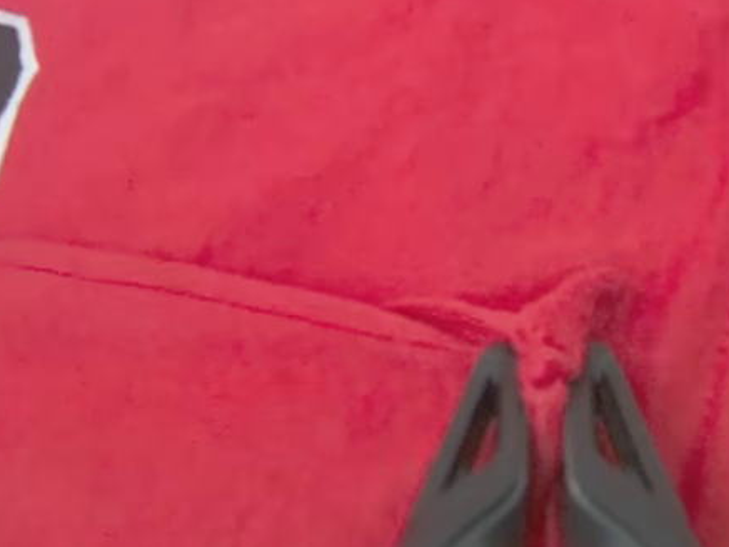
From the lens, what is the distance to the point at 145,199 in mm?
143

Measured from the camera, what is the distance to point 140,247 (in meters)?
0.140

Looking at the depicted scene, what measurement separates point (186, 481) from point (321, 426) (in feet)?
0.069

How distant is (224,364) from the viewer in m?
0.128

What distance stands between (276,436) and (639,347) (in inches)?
2.08

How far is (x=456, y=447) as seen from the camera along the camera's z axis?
0.086 m

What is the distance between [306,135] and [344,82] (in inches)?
0.43

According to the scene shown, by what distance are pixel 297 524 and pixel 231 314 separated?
3.4 centimetres

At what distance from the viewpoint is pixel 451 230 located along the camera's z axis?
0.122 meters

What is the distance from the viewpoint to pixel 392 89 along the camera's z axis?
0.440 ft

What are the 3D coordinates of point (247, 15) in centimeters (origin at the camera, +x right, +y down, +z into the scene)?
(-1.9, -4.4, 14.9)

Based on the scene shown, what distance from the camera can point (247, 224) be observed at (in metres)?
0.135

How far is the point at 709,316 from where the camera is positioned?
10.3 cm

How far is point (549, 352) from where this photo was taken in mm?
102

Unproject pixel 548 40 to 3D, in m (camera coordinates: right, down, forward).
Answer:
(0.028, -0.036, 0.127)

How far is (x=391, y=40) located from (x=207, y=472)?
7.3 cm

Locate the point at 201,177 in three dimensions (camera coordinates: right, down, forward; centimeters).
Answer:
(-2.6, -1.5, 14.1)

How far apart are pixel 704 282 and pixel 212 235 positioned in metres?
0.076
